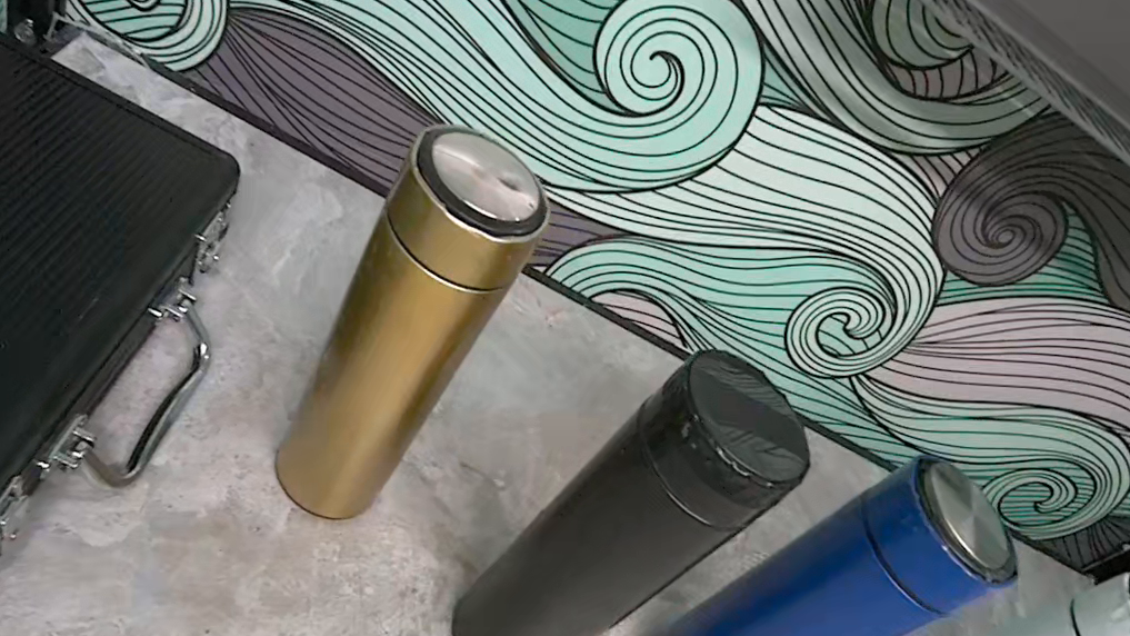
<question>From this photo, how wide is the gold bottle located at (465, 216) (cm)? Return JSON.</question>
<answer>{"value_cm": 5.9}</answer>
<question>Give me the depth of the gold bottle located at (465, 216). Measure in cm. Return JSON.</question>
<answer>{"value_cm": 28.8}</answer>
